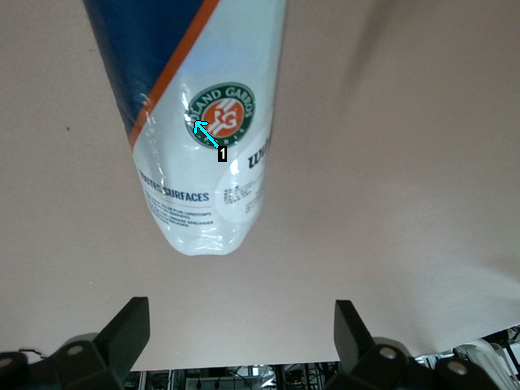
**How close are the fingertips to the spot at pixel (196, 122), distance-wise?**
4.0 inches.

